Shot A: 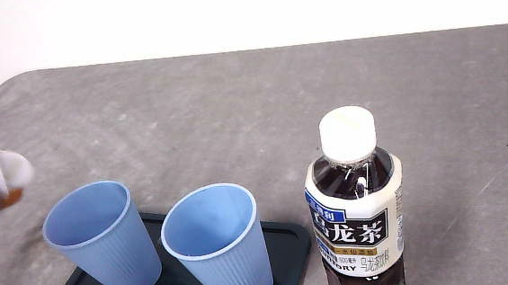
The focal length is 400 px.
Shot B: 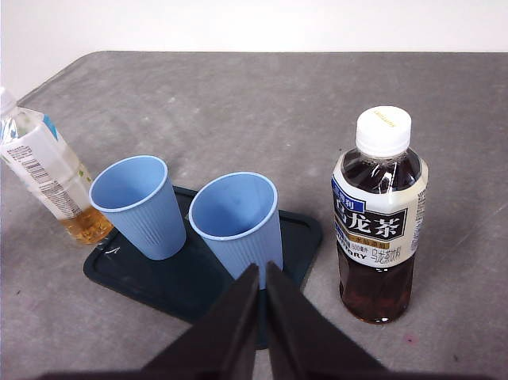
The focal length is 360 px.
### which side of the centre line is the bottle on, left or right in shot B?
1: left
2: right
2

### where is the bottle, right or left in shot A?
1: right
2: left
1

